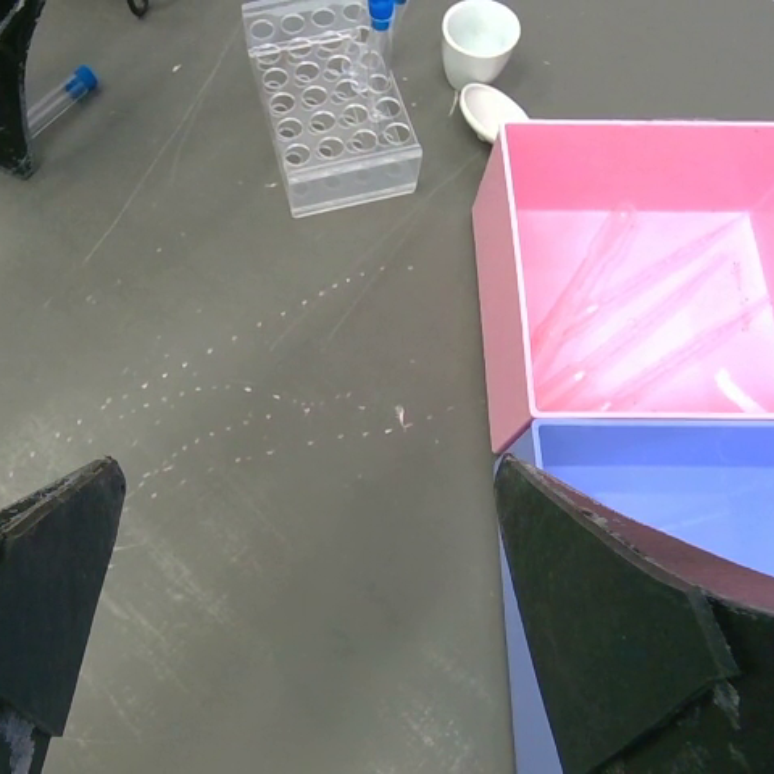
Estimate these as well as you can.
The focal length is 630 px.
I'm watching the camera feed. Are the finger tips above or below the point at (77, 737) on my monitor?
In the picture, the finger tips are above the point at (77, 737).

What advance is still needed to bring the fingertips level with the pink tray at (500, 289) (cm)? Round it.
It's 15 centimeters.

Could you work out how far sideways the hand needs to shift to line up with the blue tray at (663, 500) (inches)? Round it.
From here, 7 inches right.

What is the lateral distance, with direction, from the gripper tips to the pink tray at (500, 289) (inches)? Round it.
For the pink tray at (500, 289): 3 inches right.

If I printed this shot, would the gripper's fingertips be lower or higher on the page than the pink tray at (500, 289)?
The gripper's fingertips are lower in the shot.

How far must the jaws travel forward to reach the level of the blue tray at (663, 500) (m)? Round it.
0.08 meters more.

